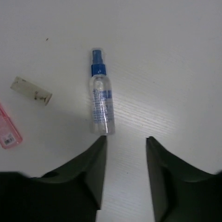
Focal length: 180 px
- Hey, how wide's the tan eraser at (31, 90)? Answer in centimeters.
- I'd put it at 2.1 cm.
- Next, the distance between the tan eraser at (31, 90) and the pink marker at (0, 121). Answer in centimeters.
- approx 6.1 cm
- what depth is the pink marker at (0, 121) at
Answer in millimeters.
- 257 mm from the camera.
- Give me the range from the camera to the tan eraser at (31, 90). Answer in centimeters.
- About 26.5 cm.
